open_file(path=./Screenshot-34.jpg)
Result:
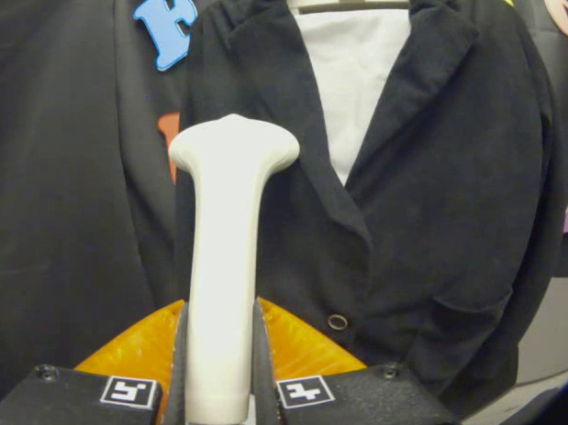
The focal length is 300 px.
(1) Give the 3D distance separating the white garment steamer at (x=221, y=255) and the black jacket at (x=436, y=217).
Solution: about 197mm
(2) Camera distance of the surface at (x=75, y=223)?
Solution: about 697mm
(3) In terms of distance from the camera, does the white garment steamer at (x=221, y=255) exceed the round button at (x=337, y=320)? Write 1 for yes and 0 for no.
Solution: 0
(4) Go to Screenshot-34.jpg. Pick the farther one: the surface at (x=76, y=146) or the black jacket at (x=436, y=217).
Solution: the surface at (x=76, y=146)
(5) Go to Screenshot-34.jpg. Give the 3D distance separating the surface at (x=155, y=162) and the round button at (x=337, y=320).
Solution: about 803mm
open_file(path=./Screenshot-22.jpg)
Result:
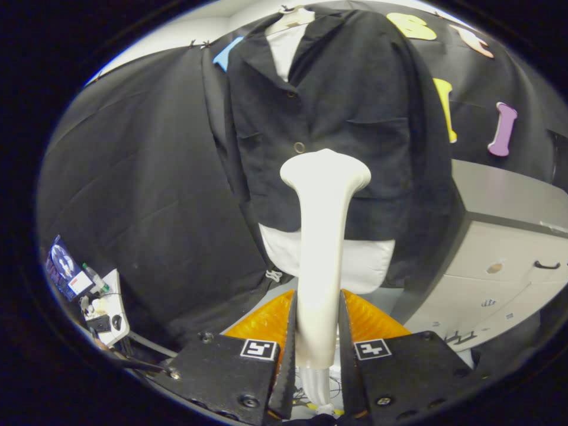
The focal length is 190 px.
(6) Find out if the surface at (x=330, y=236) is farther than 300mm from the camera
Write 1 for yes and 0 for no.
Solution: 0
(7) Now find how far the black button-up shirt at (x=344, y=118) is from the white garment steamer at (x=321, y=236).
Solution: about 231mm
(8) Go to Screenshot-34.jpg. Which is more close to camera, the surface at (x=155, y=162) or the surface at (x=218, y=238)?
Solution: the surface at (x=218, y=238)
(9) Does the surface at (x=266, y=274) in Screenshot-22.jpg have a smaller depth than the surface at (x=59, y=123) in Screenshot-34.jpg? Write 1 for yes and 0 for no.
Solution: 0
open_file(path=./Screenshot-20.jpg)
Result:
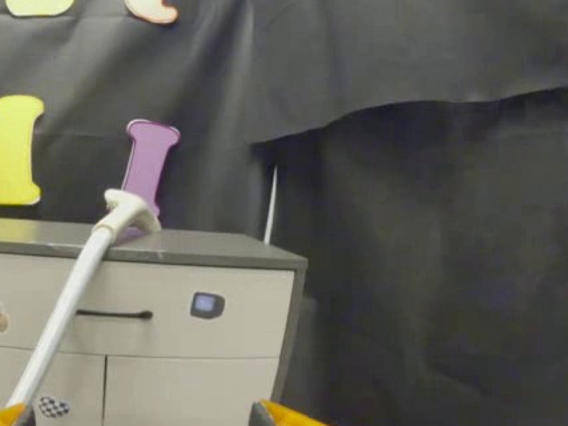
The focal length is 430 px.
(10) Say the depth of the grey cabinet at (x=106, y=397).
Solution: about 475mm
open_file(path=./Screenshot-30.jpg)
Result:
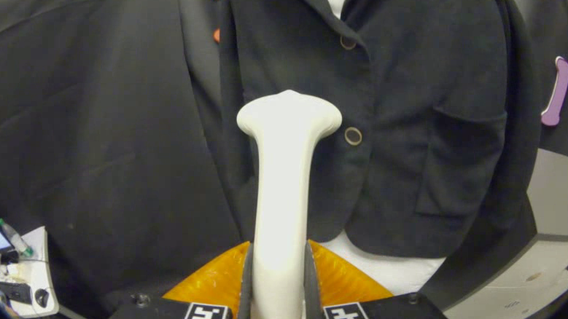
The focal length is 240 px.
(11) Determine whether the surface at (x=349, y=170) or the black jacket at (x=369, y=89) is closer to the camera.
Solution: the black jacket at (x=369, y=89)
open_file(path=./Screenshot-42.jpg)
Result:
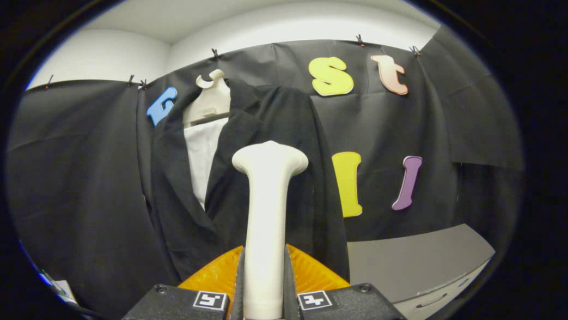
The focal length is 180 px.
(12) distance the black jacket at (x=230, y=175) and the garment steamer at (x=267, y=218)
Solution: about 171mm
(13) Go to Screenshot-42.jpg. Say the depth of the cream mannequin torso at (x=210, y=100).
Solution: about 336mm
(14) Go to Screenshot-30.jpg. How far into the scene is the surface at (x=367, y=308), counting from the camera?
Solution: about 66mm
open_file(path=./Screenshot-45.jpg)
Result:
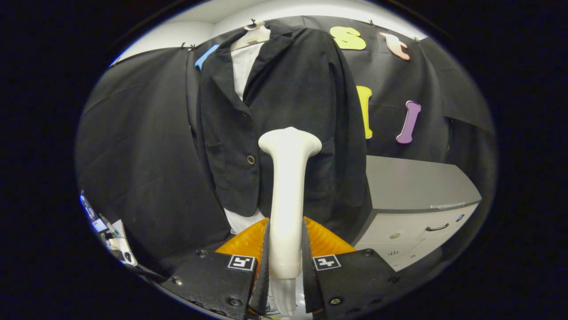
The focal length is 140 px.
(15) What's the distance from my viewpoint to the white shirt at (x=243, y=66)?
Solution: about 270mm
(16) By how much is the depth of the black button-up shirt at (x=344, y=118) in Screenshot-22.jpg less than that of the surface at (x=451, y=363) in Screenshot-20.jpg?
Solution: 346mm
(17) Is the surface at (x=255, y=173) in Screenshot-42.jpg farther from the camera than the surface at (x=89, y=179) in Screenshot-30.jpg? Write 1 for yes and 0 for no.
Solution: 0
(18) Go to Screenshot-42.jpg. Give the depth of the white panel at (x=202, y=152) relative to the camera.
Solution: about 316mm
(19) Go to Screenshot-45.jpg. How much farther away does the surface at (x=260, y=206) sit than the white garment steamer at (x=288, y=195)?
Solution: about 220mm
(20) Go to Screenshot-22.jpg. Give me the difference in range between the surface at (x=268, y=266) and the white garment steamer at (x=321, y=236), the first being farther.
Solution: about 1233mm
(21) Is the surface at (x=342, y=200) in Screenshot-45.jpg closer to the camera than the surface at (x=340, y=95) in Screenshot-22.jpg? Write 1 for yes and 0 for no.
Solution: 0
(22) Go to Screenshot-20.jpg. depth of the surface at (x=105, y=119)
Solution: about 1005mm
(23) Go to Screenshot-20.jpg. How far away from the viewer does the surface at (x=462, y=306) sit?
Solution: about 607mm
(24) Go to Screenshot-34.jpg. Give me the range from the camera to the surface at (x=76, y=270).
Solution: about 716mm
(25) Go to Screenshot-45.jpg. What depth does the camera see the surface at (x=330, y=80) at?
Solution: about 238mm
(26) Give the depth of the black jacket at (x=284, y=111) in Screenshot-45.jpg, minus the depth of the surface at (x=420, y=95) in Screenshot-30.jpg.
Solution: 61mm
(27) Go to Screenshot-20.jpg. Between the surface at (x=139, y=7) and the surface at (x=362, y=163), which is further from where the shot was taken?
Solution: the surface at (x=139, y=7)
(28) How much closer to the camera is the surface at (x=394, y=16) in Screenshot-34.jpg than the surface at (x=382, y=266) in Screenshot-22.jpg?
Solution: 137mm
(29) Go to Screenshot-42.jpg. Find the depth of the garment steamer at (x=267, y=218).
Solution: about 127mm
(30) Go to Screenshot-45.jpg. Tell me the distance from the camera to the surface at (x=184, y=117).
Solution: about 756mm
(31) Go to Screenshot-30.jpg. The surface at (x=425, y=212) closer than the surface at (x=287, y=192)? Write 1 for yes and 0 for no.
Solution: 0
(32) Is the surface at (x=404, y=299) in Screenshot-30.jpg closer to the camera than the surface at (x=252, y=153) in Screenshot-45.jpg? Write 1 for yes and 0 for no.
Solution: 1
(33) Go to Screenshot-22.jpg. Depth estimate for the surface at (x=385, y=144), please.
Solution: about 241mm
